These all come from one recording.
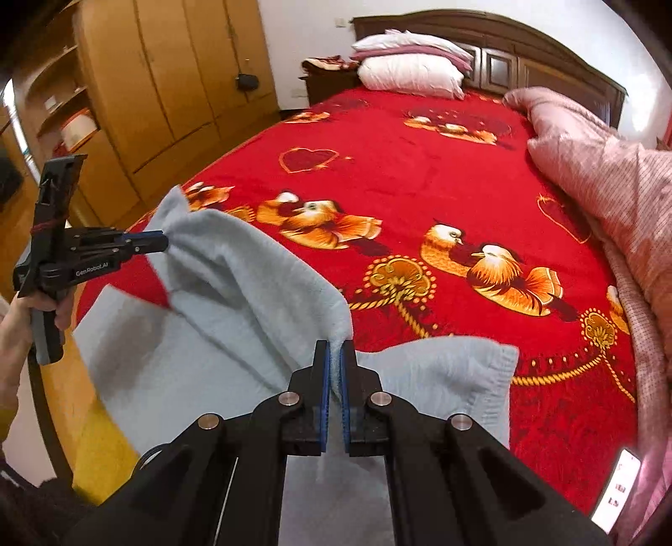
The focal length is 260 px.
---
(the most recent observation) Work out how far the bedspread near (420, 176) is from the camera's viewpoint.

About 43.6 centimetres

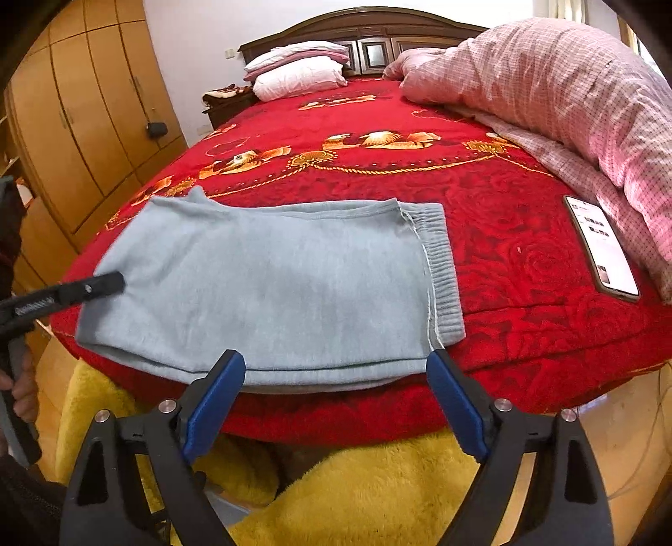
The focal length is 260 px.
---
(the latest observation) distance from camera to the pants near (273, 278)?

About 20.1 centimetres

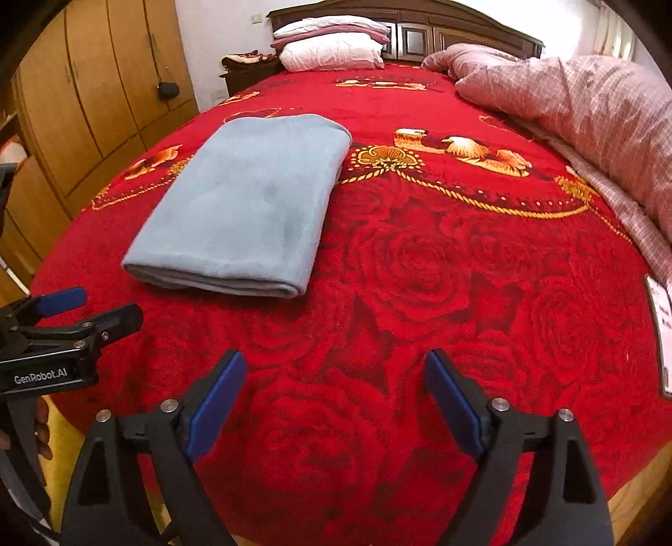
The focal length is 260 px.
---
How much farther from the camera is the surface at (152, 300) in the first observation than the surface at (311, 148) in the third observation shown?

10.9 centimetres

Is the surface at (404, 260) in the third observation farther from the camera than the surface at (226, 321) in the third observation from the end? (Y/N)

N

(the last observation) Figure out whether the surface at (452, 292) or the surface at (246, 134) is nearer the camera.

The surface at (452, 292)

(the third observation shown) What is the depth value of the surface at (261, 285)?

About 13.8 centimetres

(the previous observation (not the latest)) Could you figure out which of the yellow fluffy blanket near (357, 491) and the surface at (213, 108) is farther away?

The surface at (213, 108)

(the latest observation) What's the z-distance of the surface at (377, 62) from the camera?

About 95.0 centimetres

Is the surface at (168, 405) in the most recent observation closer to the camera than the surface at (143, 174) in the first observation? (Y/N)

Y

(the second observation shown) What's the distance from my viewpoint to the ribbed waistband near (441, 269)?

About 16.6 centimetres

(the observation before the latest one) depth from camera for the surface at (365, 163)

About 33.0 centimetres

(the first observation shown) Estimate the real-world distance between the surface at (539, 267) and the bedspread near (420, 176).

About 27.0 centimetres

